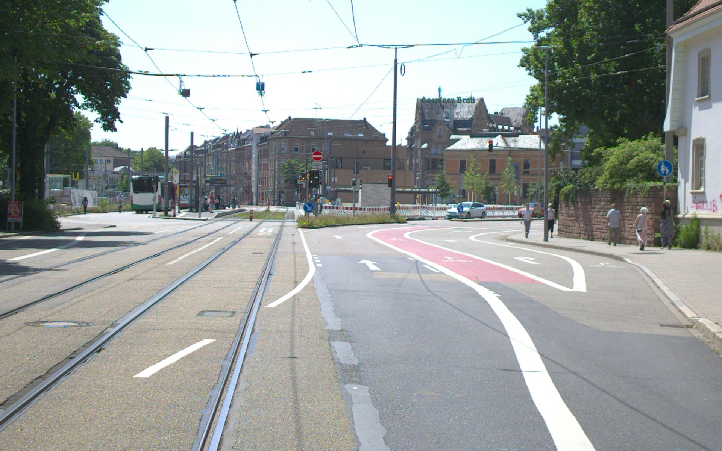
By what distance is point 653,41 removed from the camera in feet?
193

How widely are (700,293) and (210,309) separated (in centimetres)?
1223

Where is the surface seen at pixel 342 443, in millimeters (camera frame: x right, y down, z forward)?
(-101, 1373, 8003)

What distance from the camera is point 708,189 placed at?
45717 millimetres

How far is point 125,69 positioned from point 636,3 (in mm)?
23529

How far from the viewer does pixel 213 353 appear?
40.3ft

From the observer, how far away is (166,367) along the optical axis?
1122cm

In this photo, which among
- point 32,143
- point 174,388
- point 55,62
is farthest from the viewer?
point 32,143

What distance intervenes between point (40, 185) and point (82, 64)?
5934 millimetres

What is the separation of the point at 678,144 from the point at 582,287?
2592cm

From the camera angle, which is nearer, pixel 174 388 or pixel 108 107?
pixel 174 388

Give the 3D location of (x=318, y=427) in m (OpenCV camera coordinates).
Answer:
(-0.27, 1.37, 8.60)

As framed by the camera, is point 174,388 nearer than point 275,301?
Yes

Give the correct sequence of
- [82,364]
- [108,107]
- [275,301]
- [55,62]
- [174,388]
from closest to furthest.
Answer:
[174,388] < [82,364] < [275,301] < [55,62] < [108,107]

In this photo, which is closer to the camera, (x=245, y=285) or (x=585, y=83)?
(x=245, y=285)

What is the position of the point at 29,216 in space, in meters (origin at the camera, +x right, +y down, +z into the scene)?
(-13.86, -0.18, 54.27)

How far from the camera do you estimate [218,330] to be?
14331 mm

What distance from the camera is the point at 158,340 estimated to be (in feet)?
43.3

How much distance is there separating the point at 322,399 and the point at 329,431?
1.45 m

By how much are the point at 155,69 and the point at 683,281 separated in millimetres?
26089

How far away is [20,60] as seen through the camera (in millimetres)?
42384

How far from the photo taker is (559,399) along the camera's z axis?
35.6 feet

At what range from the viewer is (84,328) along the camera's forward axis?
1419cm
